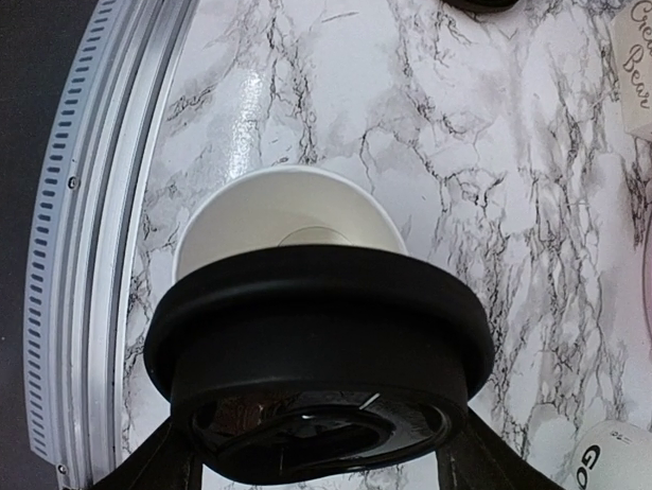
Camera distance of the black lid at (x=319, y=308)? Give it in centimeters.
Close to 5.9 centimeters.

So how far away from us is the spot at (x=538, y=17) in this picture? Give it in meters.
About 0.229 meters.

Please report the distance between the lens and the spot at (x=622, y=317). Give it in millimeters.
Looks like 217 millimeters.

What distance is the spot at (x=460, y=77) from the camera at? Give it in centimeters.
About 23.2 centimeters.

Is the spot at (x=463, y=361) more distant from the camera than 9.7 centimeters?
Nope

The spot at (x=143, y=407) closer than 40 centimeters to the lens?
Yep

